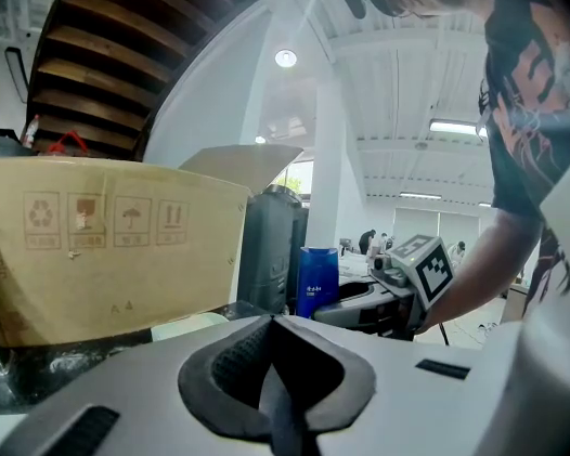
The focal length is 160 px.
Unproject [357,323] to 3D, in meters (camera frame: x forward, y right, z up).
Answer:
(0.167, 0.086, -0.110)

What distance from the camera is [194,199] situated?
0.821ft

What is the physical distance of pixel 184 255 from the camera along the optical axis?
0.253 meters

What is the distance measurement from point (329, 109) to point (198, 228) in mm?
1711

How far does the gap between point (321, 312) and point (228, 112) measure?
0.927m

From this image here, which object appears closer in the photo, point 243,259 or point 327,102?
point 243,259

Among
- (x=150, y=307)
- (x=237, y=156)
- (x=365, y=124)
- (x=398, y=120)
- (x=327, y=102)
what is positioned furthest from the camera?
(x=365, y=124)

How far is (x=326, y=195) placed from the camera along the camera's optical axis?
1363mm

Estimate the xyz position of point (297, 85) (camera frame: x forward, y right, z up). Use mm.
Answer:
(1824, 204, 1929)

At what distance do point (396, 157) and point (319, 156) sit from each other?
8.453 feet

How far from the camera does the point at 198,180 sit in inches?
9.79

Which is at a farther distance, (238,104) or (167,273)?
(238,104)

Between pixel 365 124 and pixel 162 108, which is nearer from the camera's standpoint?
pixel 162 108

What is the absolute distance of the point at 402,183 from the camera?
380.6 centimetres

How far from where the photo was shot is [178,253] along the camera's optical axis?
0.793 ft

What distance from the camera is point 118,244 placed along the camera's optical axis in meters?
0.159

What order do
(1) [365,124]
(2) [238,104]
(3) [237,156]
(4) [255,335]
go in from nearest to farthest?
(4) [255,335], (3) [237,156], (2) [238,104], (1) [365,124]

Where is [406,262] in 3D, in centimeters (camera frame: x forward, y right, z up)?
(16.7, 14.2, -3.9)

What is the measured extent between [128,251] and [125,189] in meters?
0.089

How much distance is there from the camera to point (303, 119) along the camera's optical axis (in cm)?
256.5

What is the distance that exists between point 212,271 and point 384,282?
306 mm

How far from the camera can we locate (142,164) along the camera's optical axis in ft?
0.554

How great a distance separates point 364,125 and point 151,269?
10.310 feet
